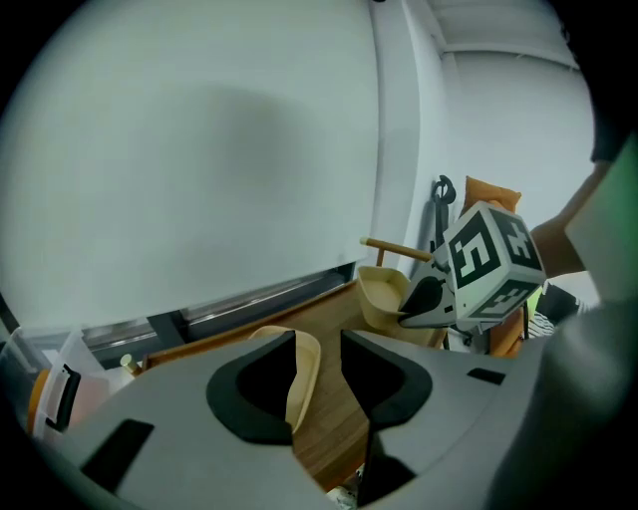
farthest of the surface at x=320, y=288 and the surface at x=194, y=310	The surface at x=320, y=288.
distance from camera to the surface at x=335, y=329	0.309 metres.
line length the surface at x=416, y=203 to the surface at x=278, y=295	0.823 metres.
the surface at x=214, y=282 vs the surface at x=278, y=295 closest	The surface at x=214, y=282.
